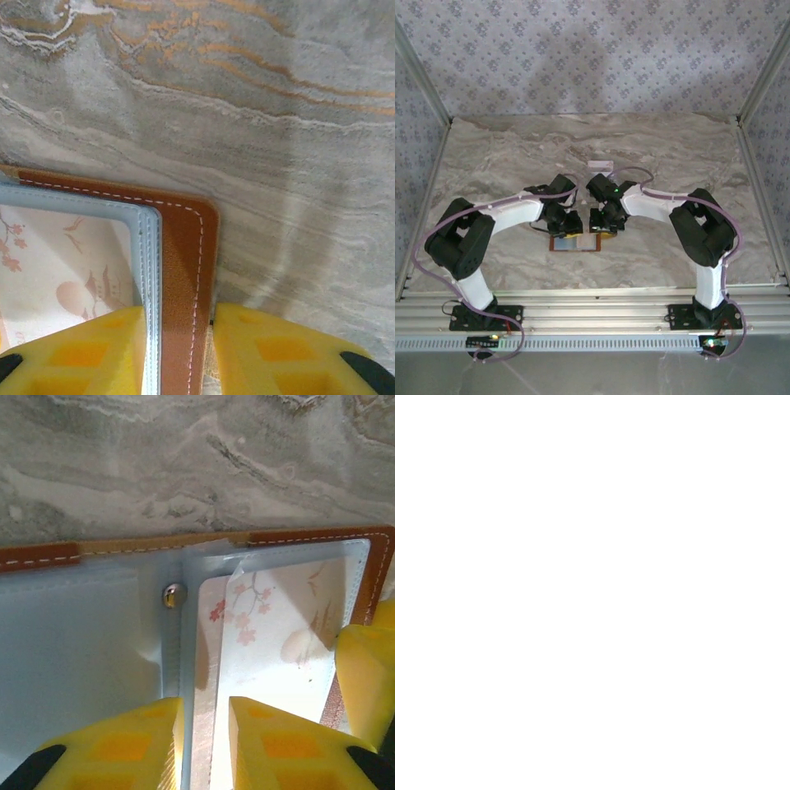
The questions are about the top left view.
Prompt: depth check: the spot at (196, 233) vs the spot at (54, 367), which is farther
Response: the spot at (196, 233)

Prompt: Verify: the marbled table at (284, 124) has smaller depth from the camera than the spot at (65, 262). Return a boolean.
Response: true

Prompt: Can you measure the marbled table at (284, 124) to the spot at (295, 332)?
Response: around 4.6 centimeters

Prompt: Depth order question: does the spot at (295, 332) come after the spot at (166, 347) going away from the camera? Return a boolean.
Response: false

